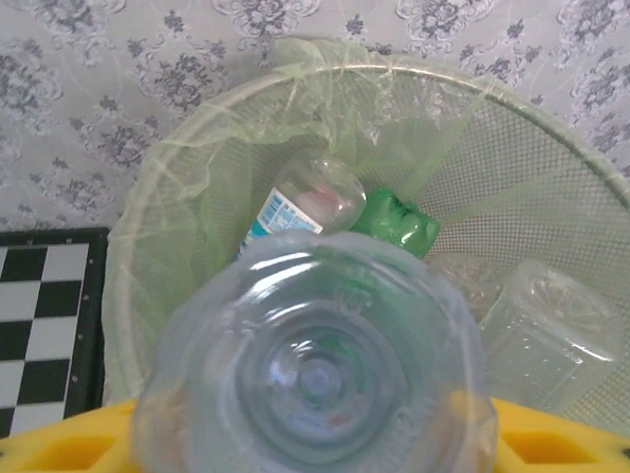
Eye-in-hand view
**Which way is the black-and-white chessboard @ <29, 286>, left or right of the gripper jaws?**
Easy: left.

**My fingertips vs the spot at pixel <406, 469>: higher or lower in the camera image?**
In the camera image, the fingertips appear higher than the spot at pixel <406, 469>.

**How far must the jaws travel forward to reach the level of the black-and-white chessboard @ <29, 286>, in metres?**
Close to 0.283 m.

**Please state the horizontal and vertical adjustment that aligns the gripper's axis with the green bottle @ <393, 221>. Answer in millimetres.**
You'd move 59 mm right and 30 mm down.

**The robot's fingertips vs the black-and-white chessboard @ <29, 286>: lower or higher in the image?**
The robot's fingertips are lower in the image.

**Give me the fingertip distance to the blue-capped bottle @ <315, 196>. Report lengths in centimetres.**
I'd put it at 19.2 cm.

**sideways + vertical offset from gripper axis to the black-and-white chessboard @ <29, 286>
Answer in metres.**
It's 0.275 m left and 0.133 m down.

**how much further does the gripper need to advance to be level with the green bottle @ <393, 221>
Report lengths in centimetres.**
Close to 19.7 cm.

